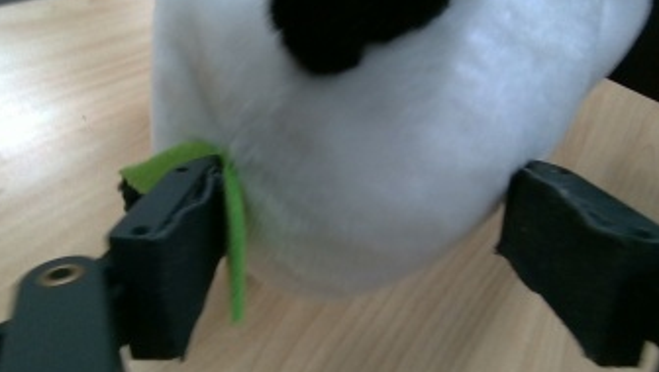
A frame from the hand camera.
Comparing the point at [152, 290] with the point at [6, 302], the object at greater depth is the point at [6, 302].
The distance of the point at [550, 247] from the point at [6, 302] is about 8 inches.
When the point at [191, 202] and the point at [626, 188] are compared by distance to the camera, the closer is the point at [191, 202].
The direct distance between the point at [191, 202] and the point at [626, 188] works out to 14 inches.
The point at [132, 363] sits 7 inches from the camera.
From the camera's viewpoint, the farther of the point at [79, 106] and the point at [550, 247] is the point at [79, 106].
